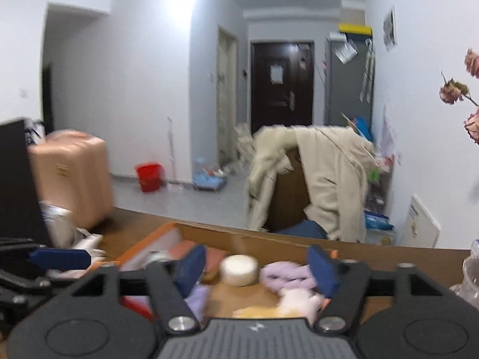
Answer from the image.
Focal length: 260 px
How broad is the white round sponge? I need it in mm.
67

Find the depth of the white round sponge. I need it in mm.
425

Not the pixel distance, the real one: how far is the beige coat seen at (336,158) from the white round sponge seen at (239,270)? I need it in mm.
713

